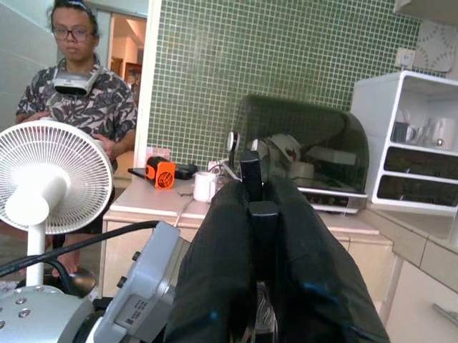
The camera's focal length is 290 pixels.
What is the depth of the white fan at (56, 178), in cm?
82.3
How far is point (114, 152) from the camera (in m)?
1.183
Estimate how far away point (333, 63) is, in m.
1.167
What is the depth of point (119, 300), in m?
0.135
